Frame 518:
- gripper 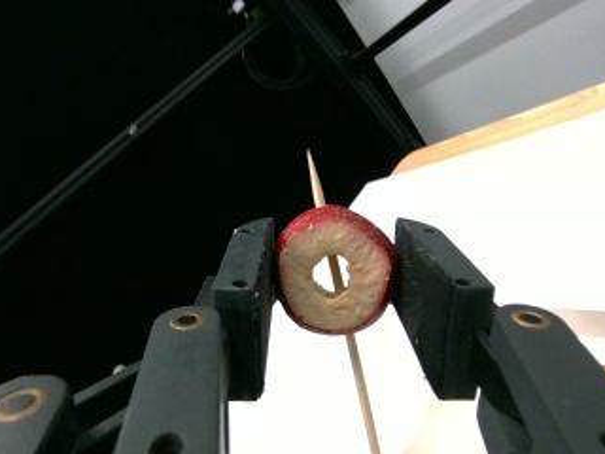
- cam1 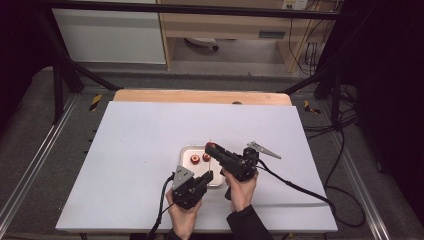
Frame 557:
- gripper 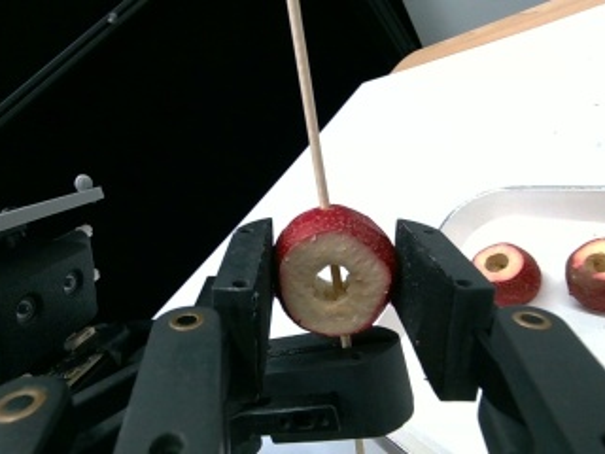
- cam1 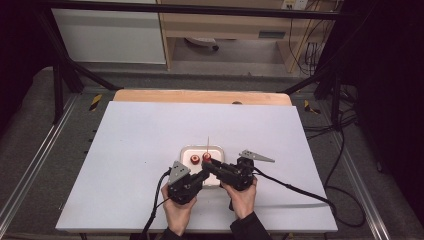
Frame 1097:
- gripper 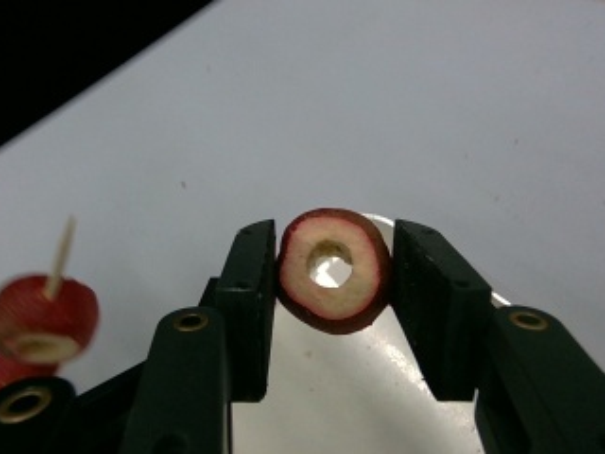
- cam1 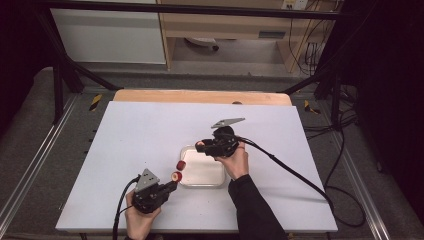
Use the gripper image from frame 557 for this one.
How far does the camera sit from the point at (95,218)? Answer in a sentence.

From where the picture was taken, the point at (95,218) is about 1.14 metres away.

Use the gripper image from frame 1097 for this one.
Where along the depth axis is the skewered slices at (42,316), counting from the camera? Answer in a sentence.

The camera's distance to the skewered slices at (42,316) comes out to 0.12 metres.

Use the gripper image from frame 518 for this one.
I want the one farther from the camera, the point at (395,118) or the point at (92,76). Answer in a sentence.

Comparing how far the point at (395,118) and the point at (92,76) are from the camera, the farther is the point at (395,118).

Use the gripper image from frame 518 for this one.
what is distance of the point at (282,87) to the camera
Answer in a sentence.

The point at (282,87) appears at a camera distance of 1.46 metres.

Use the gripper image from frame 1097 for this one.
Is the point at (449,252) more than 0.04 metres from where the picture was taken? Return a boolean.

true

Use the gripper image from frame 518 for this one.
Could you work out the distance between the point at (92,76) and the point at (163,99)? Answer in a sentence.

Between the point at (92,76) and the point at (163,99), the distance is 0.20 metres.

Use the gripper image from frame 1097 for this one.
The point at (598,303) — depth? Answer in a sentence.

The z-distance from the camera to the point at (598,303) is 0.18 metres.

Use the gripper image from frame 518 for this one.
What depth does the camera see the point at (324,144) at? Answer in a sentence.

The depth at the point at (324,144) is 1.53 metres.

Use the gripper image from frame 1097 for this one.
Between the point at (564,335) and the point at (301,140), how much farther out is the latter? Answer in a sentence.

With the point at (564,335) set to zero depth, the point at (301,140) sits at 0.22 metres.

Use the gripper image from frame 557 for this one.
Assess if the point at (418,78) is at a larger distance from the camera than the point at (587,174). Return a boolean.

true

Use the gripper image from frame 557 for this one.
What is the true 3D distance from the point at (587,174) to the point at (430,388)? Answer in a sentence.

The point at (430,388) lies at a distance from the point at (587,174) of about 0.15 metres.

